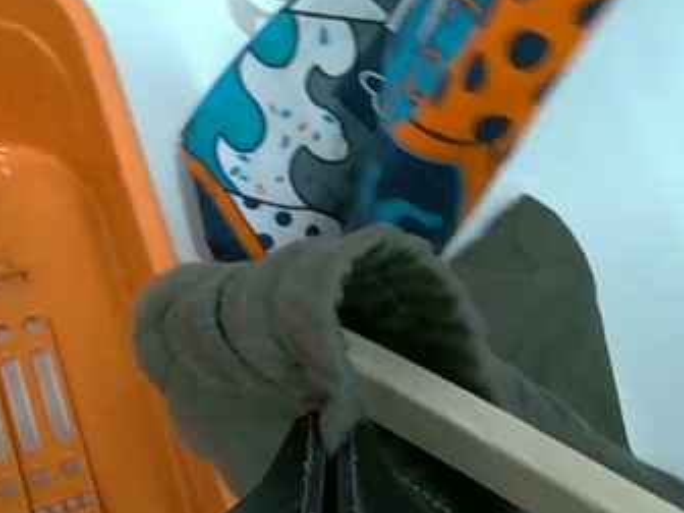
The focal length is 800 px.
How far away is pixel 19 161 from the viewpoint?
43.3cm

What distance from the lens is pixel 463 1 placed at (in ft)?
0.830

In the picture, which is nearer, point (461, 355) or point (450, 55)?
point (461, 355)

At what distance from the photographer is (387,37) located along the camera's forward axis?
47.0 cm

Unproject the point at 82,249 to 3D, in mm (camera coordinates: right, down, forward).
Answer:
(-138, -3, 425)

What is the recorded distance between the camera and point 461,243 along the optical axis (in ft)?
1.561

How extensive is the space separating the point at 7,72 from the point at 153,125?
11.2 centimetres

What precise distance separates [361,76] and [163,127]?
120mm

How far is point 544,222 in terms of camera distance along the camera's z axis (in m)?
0.489

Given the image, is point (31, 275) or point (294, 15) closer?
point (31, 275)

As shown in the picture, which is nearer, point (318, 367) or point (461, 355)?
point (318, 367)

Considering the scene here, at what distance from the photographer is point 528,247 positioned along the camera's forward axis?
47.9 centimetres

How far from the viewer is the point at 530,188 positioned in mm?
501

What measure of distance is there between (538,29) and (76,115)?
0.223m

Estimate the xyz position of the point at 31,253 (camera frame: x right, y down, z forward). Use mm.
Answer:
(-164, -1, 421)

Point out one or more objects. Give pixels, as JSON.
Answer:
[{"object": "pale wooden hanger bar", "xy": [568, 489]}, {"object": "plain dark olive-green fabric shorts", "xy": [273, 334]}]

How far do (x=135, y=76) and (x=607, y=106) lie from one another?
0.991ft

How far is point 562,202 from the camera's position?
50.1 cm
